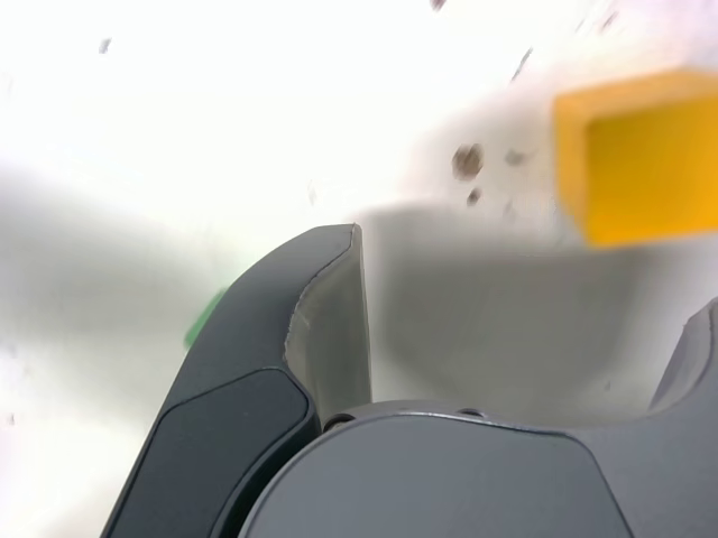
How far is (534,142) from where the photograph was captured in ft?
0.52

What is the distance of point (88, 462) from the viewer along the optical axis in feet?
1.05

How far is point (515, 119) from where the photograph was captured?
157 millimetres

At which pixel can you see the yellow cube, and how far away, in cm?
(646, 157), 11.6 cm

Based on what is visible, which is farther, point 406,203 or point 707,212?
point 406,203

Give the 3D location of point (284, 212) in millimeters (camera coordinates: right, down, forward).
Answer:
(-31, -25, 190)

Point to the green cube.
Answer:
(203, 318)

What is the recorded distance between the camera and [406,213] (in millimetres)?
181

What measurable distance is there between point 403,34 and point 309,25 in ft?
0.11

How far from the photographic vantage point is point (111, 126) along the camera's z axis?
183 mm

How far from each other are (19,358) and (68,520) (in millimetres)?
191

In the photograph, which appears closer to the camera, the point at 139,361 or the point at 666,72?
the point at 666,72

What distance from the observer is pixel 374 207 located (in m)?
0.18

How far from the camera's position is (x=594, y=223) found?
0.13 m

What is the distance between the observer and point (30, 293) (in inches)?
9.52

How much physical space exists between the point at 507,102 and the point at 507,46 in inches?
0.71

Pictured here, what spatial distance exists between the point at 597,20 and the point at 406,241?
3.94 inches

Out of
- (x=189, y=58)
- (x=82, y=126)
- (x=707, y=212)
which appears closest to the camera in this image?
(x=707, y=212)

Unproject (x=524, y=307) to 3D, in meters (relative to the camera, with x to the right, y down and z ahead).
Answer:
(0.075, 0.017, 0.194)
